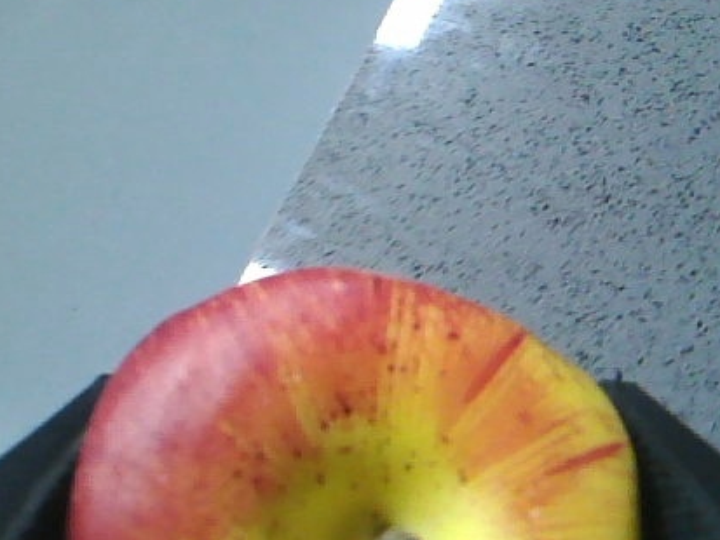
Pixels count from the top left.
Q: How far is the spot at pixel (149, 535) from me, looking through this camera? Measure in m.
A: About 0.086 metres
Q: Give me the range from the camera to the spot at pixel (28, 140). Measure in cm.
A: About 136.5 centimetres
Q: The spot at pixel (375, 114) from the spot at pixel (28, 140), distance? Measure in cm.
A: About 115.5 centimetres
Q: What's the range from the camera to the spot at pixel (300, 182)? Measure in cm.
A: About 32.9 centimetres
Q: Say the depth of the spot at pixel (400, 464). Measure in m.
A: About 0.092 metres
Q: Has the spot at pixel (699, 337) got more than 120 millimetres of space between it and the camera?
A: Yes
